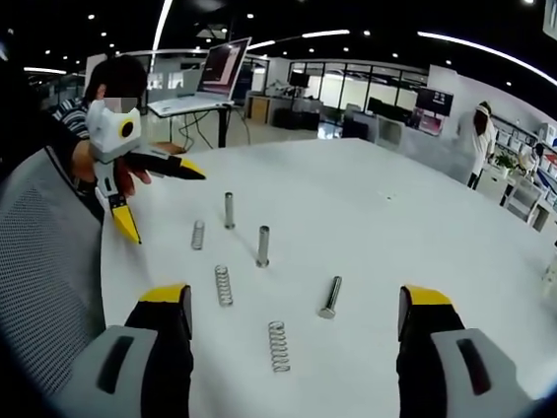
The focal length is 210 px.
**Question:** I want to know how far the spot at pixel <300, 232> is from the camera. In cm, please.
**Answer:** 33.4

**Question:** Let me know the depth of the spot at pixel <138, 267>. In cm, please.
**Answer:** 22.5

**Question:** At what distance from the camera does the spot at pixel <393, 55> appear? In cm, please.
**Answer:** 326.5

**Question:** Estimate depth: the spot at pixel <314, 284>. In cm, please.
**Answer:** 24.2

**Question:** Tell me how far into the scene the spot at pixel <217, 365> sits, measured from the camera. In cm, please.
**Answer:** 14.5

